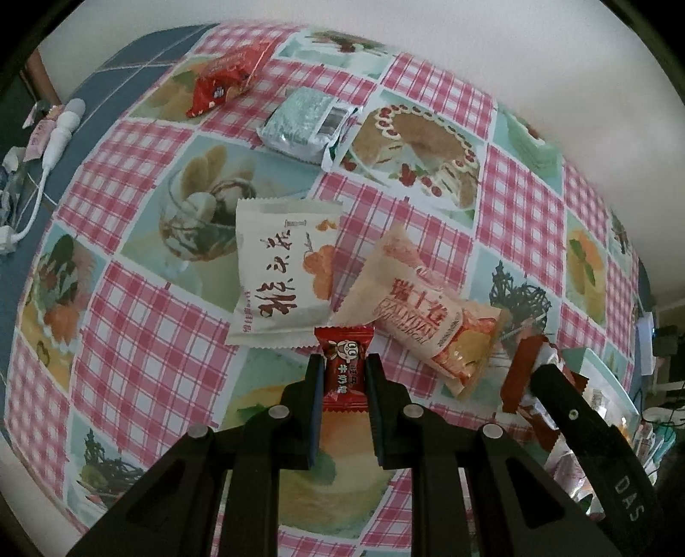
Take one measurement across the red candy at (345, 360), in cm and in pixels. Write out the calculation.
True span ~ 3.7 cm
Edges: (344, 327), (347, 410)
Span in pixels = sqrt((347 - 344)**2 + (410 - 327)**2) = 83 px
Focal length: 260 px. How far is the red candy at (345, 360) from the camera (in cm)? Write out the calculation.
Distance from the camera = focal length * true span / span in pixels = 260 * 3.7 / 83 = 11.6 cm
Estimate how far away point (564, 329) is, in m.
0.18
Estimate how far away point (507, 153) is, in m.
0.20
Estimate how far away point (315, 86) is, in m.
0.18
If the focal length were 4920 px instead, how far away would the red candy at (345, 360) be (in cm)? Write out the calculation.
Distance from the camera = focal length * true span / span in pixels = 4920 * 3.7 / 83 = 219.3 cm
